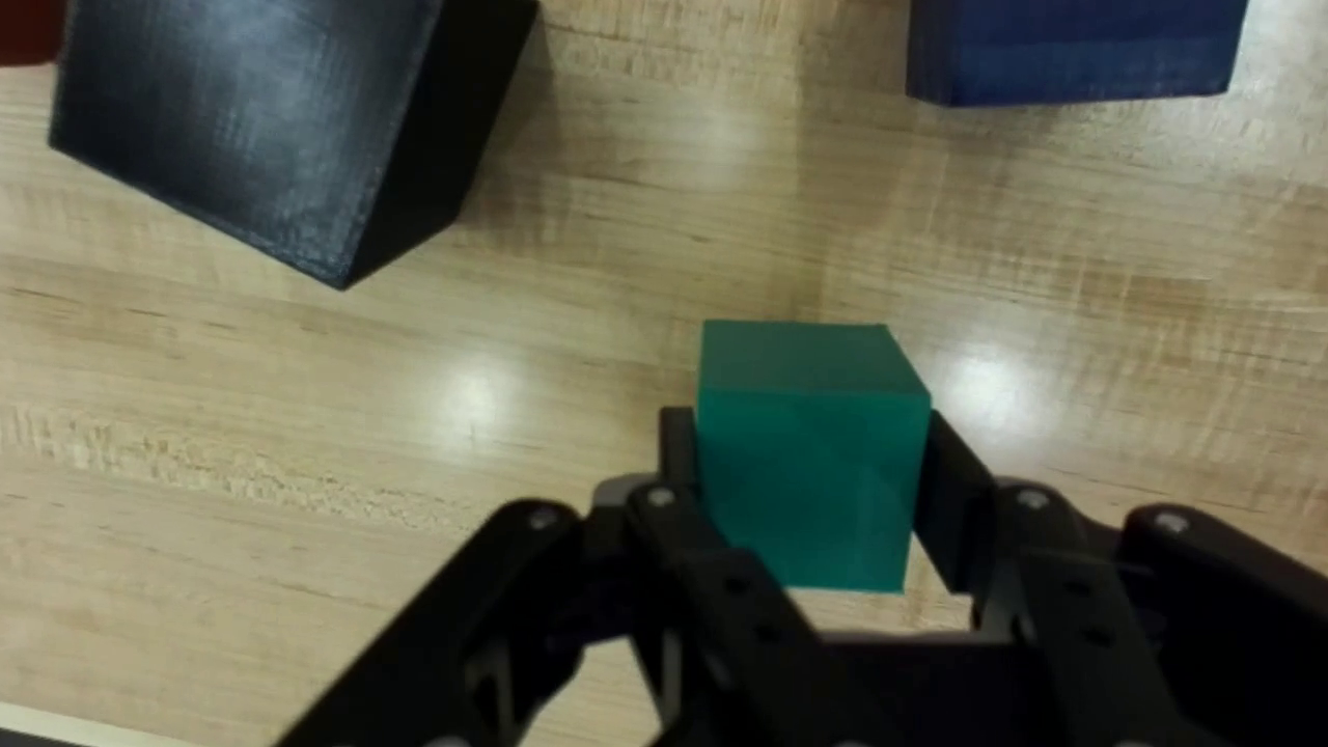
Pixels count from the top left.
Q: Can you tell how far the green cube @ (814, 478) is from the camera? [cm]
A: About 14.9 cm
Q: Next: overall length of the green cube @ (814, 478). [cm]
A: About 6.3 cm
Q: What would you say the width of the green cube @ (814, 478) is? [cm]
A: About 4.3 cm
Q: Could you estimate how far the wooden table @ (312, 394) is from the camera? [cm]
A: About 25.1 cm
